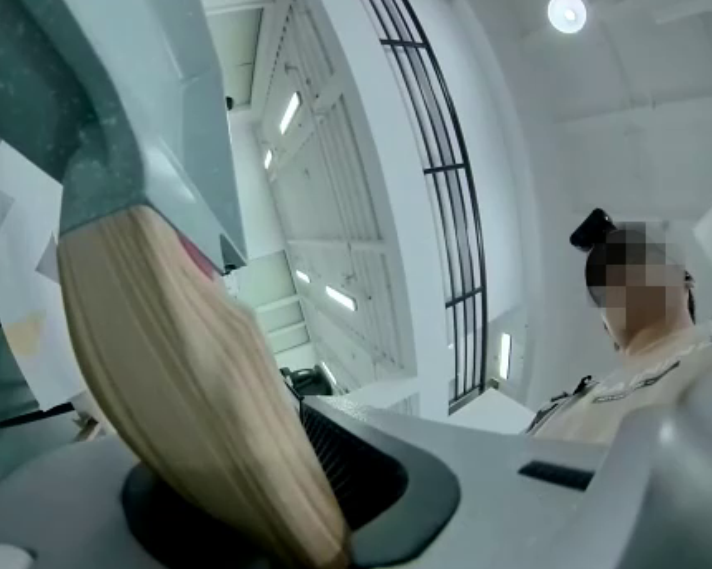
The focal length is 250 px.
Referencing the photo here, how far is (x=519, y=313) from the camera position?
3.356 m

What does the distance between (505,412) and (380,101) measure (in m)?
3.229

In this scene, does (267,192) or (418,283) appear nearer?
(418,283)

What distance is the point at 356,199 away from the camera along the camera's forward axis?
8.089ft

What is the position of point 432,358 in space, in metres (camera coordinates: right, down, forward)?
(0.701, 0.651, 2.237)

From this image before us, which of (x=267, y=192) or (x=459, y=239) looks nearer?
(x=459, y=239)

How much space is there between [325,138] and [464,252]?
1852mm

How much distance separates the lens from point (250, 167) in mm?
4434

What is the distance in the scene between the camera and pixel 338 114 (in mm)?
2127

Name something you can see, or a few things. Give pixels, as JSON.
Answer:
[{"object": "handle", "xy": [197, 372]}]

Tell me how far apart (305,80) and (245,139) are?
2.586 m

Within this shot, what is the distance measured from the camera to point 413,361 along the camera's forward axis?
2.225 m

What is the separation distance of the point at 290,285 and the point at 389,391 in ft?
12.691

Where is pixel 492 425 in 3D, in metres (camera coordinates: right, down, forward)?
(1.524, 1.483, 2.455)

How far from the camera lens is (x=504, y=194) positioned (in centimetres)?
255.2

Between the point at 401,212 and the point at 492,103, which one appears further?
the point at 492,103

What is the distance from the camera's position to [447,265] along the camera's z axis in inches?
89.36

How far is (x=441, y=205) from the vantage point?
6.956 feet
